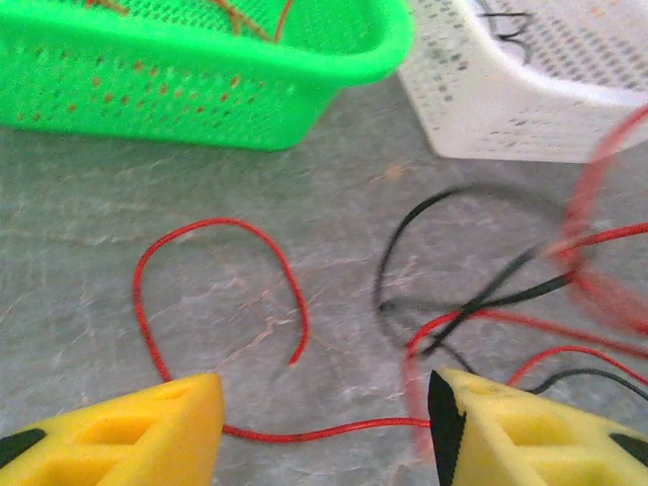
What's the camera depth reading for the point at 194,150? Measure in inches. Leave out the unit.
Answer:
9.9
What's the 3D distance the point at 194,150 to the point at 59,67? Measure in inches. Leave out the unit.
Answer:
3.5
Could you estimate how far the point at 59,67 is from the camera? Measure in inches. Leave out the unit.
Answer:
6.8
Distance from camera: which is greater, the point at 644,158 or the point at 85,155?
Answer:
point at 644,158
